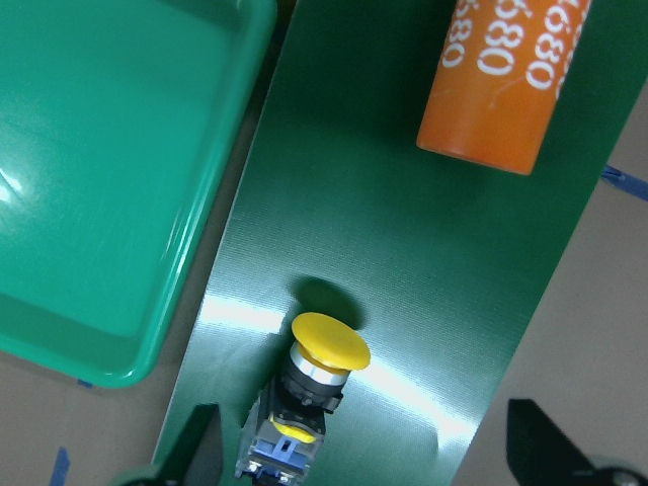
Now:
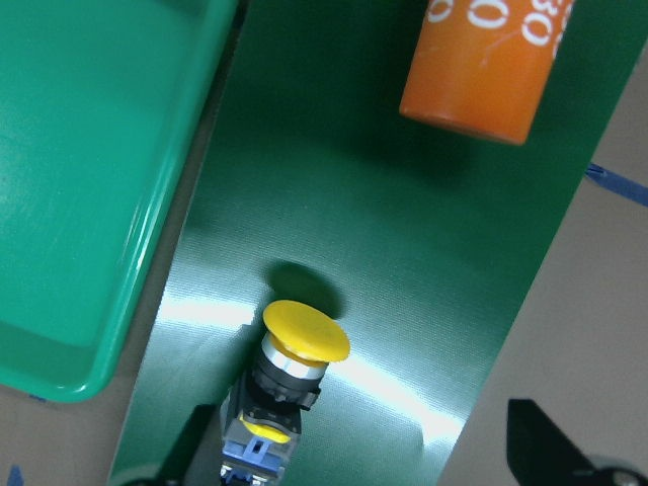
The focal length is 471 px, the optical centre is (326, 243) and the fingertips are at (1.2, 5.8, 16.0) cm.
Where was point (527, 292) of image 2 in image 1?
[535, 307]
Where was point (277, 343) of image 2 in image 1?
[304, 352]
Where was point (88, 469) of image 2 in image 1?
[130, 454]
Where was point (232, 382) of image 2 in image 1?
[262, 386]
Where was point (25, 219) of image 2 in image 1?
[77, 218]
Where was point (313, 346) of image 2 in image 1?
[337, 355]
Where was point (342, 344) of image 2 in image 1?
[363, 354]
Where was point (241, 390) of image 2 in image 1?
[271, 394]
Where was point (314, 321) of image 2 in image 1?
[338, 332]
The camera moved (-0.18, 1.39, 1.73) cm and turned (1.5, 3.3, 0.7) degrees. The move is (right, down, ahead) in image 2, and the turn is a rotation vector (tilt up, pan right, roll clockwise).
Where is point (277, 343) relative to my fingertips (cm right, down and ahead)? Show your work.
Match in image 1: (304, 352)
Lens distortion: small
With the camera's turn undone = (304, 352) rotated by (-1.5, -3.3, -0.7) degrees = (278, 366)
Parallax in y = 366 - 343 = 23 px
Pixels from centre = 366 - 243 = 123 px
Depth = (focal length * move down - pixels from centre * move ahead) / parallax = (471 * 1.39 - 123 * 1.73) / 23 = (654.69 - 212.79) / 23 = 441.9 / 23 = 19.2 cm
Right of the camera = (x - centre x) * depth / focal length = (277 - 326) * 19.2 / 471 = -2.0 cm
Down from the camera = (y - centre y) * depth / focal length = (343 - 243) * 19.2 / 471 = 4.1 cm
From the fingertips = (right, down, depth) - fingertips = (-2.0, 4.1, 19.2) - (1.2, 5.8, 16.0) = (-3.2, -1.7, 3.2) cm
Would closing now pinch that exact spot? no
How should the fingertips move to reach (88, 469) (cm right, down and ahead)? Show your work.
Match in image 1: (130, 454)
Lens distortion: small
With the camera's turn undone = (130, 454) rotated by (-1.5, -3.3, -0.7) degrees = (97, 477)
Parallax in x = 97 - 88 = 9 px, too small to triangulate
Estimated depth ~ 30.1 cm
Right of the camera = (x - centre x) * depth / focal length = (88 - 326) * 30.1 / 471 = -15.2 cm
Down from the camera = (y - centre y) * depth / focal length = (469 - 243) * 30.1 / 471 = 14.4 cm
From the fingertips = (right, down, depth) - fingertips = (-15.2, 14.4, 30.1) - (1.2, 5.8, 16.0) = (-16.4, 8.6, 14.1) cm
Would closing now pinch that exact spot? no
